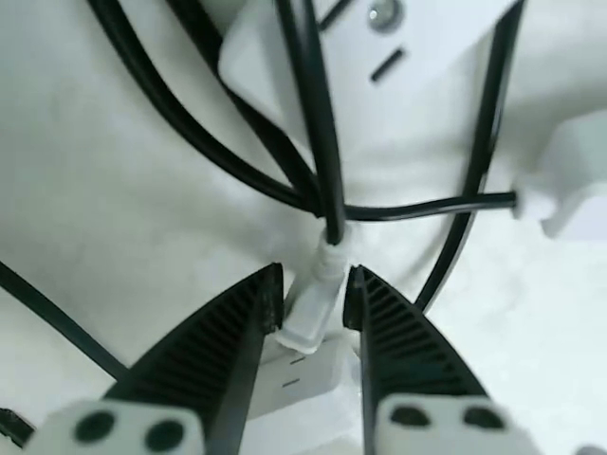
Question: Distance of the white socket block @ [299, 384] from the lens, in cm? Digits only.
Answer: 13.9

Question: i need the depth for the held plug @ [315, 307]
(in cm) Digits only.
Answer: 12.3

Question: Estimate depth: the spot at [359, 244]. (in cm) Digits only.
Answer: 12.7

